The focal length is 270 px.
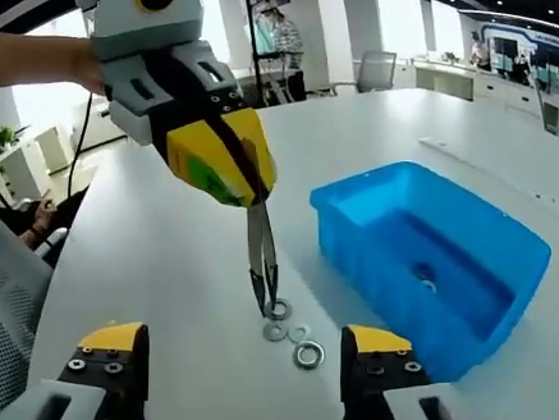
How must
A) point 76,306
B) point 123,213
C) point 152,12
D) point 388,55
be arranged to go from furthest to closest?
1. point 388,55
2. point 123,213
3. point 76,306
4. point 152,12

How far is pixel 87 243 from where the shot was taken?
0.259 meters

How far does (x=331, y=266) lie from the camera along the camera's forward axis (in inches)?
8.28

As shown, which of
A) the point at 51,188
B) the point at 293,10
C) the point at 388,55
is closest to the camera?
the point at 388,55

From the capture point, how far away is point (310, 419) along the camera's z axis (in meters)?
0.112

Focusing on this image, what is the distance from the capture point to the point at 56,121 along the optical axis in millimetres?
3028

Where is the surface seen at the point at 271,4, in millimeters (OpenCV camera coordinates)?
(-6, -1415, 1478)

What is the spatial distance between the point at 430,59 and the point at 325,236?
5.469m

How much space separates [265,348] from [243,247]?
10.4 centimetres

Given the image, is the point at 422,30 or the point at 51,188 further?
the point at 422,30

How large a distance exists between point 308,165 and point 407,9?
5.561m

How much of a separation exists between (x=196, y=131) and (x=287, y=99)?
8.320 feet

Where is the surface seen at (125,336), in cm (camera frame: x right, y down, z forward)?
(-8.1, 7.0, 11.8)

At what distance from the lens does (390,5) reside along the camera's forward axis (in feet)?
11.641

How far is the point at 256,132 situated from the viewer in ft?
0.434

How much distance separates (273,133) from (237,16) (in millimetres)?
4098

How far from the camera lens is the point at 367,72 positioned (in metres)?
2.297

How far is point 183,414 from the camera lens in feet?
0.373

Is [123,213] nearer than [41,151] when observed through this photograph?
Yes

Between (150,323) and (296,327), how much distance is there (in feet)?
0.347

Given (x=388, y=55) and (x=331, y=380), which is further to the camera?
(x=388, y=55)

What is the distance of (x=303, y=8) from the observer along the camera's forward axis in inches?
141.25

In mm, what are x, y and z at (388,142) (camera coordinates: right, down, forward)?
(189, -113, 430)
